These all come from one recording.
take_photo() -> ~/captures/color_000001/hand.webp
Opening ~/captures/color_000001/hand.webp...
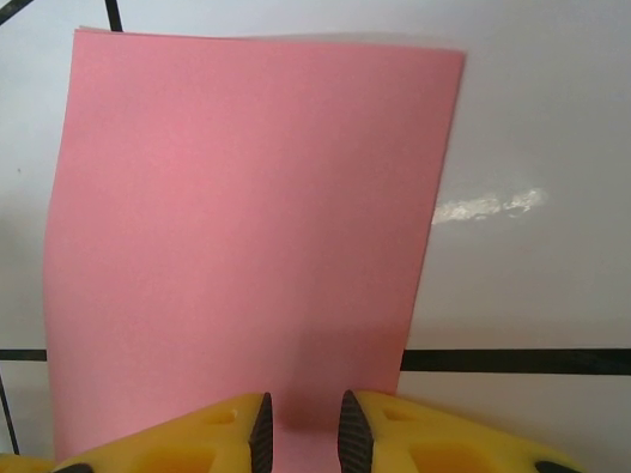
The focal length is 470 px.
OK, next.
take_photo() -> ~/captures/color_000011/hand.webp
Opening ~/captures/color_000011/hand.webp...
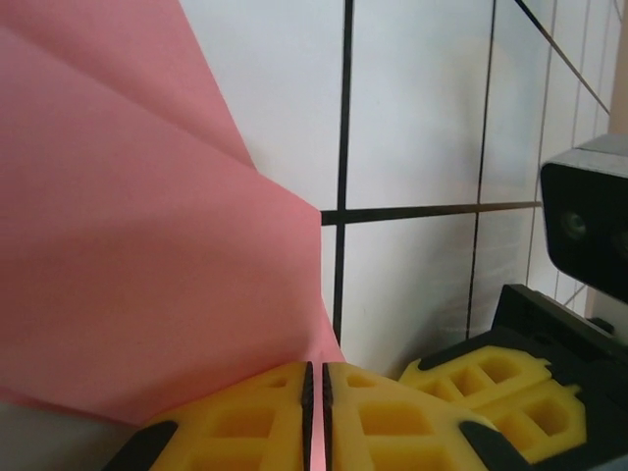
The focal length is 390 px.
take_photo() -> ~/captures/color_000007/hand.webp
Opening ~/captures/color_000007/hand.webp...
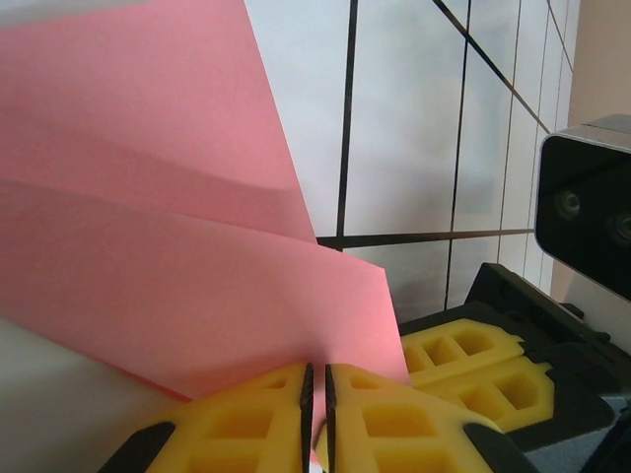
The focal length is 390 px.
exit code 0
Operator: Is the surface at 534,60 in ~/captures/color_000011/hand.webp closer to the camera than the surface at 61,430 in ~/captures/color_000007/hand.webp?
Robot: No
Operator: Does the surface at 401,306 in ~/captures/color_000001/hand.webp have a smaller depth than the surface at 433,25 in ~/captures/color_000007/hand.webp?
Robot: Yes
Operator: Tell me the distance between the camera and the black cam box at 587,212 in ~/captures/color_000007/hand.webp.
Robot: 11.0 centimeters
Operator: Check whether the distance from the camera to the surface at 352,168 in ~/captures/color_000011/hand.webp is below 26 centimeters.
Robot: Yes
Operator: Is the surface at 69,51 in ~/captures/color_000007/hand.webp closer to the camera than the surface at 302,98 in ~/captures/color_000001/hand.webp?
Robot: Yes
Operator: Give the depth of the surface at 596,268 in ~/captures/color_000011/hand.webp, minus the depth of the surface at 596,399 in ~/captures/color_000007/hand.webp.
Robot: 2.4 centimeters
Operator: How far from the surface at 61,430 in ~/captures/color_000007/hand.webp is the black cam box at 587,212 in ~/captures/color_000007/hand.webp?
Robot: 13.4 centimeters
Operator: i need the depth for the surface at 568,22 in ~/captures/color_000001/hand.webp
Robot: 6.5 centimeters
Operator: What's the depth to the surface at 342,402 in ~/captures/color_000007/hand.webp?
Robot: 7.1 centimeters
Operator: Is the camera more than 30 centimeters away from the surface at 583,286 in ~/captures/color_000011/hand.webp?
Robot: Yes
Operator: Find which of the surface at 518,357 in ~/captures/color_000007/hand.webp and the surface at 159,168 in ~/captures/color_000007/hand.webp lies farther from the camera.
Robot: The surface at 518,357 in ~/captures/color_000007/hand.webp
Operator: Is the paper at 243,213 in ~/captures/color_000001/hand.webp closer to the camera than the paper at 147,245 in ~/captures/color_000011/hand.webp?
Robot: No
